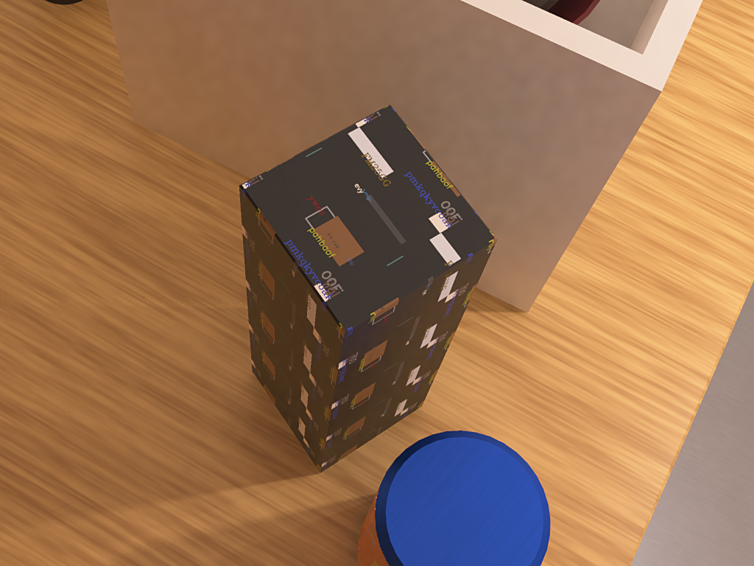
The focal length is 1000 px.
Tell me how far into the scene the box @ (356, 281) sits, measured from the camera. Report lengths in cm. Reply in plain English.
Looks like 34.5 cm.

Please determine whether the spot at pixel (478, 59) is closer to the camera than the spot at pixel (235, 166).
Yes.

Which lies at a shorter distance from the camera: the spot at pixel (448, 360) or the spot at pixel (472, 441)? Reply in plain English.
The spot at pixel (472, 441).

What's the depth to the spot at pixel (107, 430) in cm? Reply in plain English.
About 52.5 cm.

How much is the distance from the spot at pixel (448, 360) to the box @ (356, 281) in cm? Reply in plain English.
The distance is about 22.2 cm.

How much distance lies between the spot at pixel (495, 286) and the spot at pixel (478, 59), point to point in cm? Reply in plain English.
Close to 18.5 cm.

